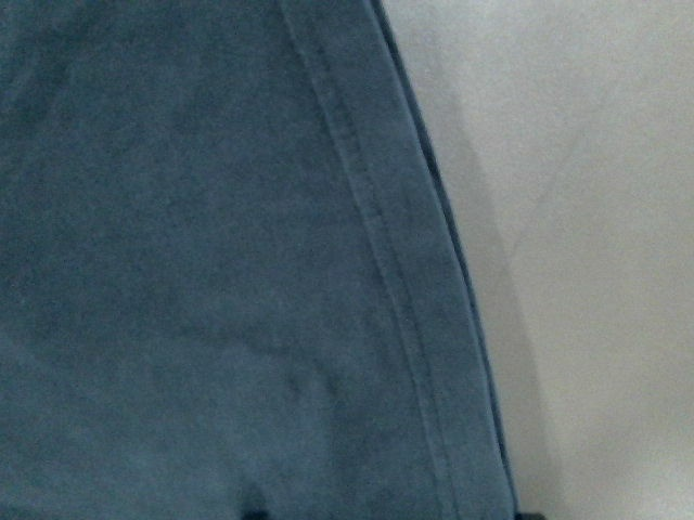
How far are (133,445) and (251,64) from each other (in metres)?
0.119

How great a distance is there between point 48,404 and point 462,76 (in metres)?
0.157

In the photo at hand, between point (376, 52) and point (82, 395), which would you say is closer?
point (376, 52)

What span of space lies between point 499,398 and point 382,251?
5.4 cm

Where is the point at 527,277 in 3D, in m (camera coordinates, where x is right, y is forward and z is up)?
(0.050, 0.139, -0.005)

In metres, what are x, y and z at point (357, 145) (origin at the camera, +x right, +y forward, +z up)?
(0.002, 0.136, 0.031)

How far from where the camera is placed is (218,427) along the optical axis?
14.8 centimetres

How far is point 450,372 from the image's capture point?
0.139 m

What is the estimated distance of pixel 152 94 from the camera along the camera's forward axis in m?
0.144

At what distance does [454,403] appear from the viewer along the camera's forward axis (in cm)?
14.0

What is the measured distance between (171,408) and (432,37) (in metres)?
0.130

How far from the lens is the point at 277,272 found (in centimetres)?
14.1

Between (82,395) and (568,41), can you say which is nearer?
(568,41)

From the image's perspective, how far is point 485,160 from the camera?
137 millimetres

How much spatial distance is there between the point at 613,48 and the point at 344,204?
8.0 cm

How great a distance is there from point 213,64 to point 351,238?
0.203ft

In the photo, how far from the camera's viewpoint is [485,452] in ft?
0.460

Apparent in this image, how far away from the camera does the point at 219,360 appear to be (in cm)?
14.5

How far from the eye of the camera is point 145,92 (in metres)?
0.144

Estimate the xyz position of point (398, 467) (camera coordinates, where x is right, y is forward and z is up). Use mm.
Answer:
(14, 141, -59)
